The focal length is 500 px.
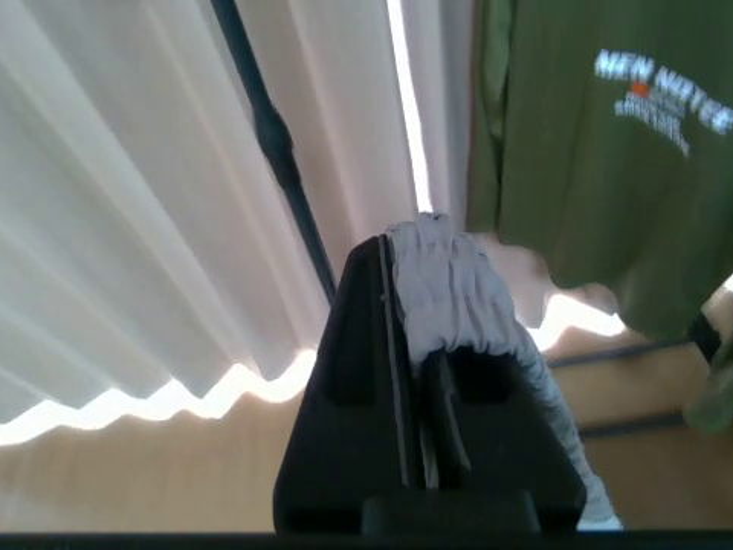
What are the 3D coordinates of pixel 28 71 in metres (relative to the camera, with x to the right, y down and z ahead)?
(-0.404, -0.244, 0.585)

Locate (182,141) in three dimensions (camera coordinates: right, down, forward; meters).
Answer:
(-0.263, -0.190, 0.704)

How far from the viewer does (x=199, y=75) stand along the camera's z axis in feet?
2.129

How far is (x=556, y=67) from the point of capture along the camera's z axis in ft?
1.877

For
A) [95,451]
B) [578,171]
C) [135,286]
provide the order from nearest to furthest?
[578,171] → [135,286] → [95,451]

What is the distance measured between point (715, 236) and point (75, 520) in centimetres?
136.6

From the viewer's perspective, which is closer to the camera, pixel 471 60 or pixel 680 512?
pixel 471 60

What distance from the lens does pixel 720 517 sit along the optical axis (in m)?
0.920

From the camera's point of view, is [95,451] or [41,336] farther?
[95,451]

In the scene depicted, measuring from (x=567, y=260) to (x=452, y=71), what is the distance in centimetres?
33.2

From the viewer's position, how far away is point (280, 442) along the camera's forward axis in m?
1.160

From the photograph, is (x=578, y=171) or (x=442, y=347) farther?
(x=578, y=171)

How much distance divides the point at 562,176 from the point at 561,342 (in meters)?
0.595

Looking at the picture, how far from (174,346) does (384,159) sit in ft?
2.147

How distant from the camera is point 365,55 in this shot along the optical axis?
62.6cm

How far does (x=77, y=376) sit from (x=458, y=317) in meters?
1.279

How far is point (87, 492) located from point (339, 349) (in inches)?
54.14

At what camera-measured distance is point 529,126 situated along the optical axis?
66.3 cm

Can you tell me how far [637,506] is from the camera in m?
0.960

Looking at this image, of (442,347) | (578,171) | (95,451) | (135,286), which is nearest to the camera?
(442,347)

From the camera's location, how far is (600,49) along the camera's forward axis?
0.520 metres

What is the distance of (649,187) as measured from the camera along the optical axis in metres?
0.586

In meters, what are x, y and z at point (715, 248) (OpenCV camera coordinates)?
(0.392, -0.030, 0.566)
